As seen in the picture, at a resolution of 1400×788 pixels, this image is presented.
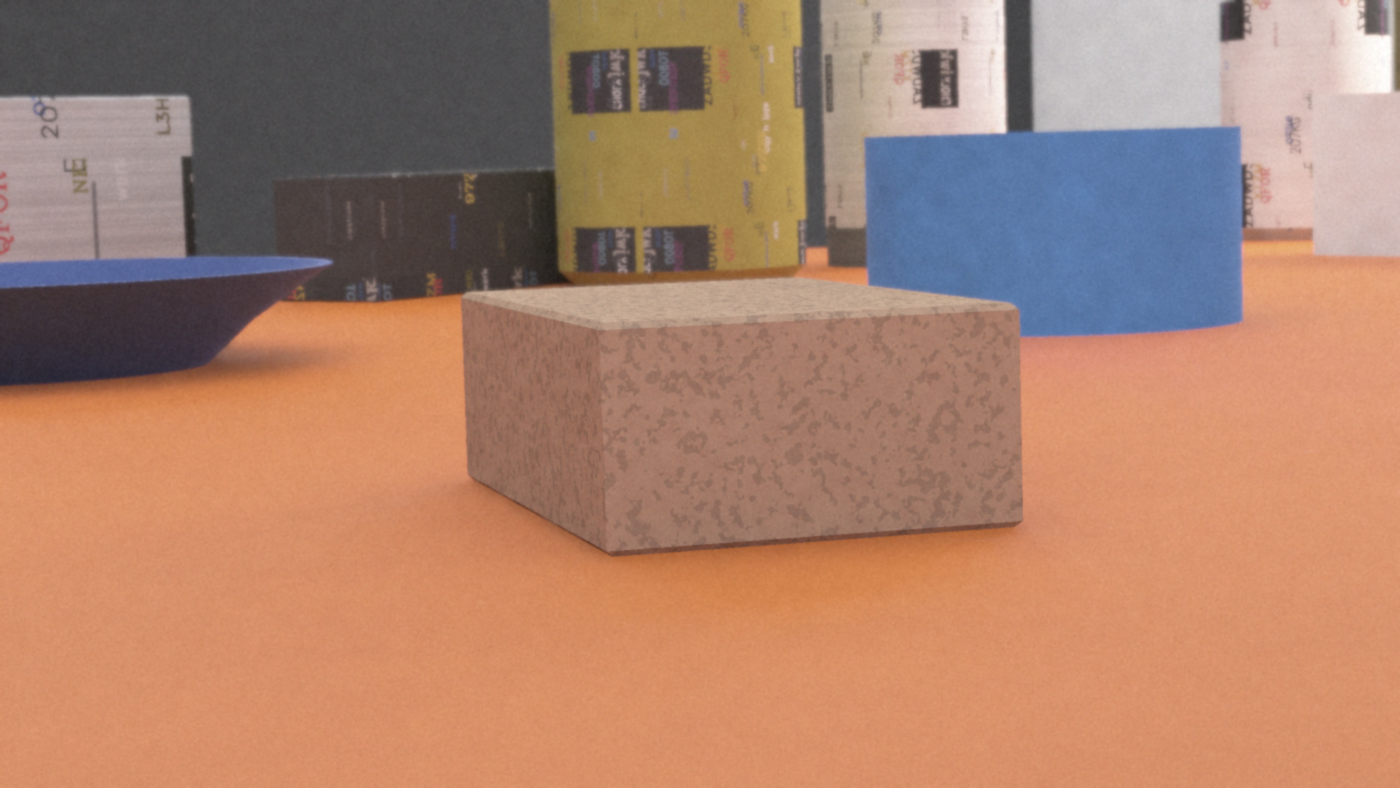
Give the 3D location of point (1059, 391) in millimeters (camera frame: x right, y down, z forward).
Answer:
(66, 0, 486)

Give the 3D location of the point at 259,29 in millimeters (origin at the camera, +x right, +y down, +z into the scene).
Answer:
(-359, -297, 2148)

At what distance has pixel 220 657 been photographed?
0.820ft

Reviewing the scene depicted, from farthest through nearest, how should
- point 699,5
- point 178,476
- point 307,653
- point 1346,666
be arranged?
point 699,5
point 178,476
point 307,653
point 1346,666

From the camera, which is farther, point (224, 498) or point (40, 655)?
point (224, 498)

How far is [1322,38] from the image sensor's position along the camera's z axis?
1.090 meters

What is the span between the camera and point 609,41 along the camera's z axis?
86.9 centimetres

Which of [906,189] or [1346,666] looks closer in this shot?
[1346,666]

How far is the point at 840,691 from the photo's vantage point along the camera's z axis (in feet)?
0.742

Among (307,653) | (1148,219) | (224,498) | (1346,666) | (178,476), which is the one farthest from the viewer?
(1148,219)

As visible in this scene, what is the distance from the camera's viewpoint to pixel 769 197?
2.886 feet

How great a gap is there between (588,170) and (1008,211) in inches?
11.20

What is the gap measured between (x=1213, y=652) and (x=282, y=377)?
1.174 feet

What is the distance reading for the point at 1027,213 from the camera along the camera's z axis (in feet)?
2.026

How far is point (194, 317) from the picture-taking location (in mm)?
574

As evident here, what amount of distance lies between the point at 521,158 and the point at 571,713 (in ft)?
6.413

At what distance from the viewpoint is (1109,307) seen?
0.619 m

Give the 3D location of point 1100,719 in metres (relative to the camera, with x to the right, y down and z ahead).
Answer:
(0.032, 0.026, 0.212)

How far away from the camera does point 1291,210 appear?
1100 millimetres

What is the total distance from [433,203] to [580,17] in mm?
79

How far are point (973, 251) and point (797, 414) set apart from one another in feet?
1.056

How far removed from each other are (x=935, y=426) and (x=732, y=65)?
0.566 metres
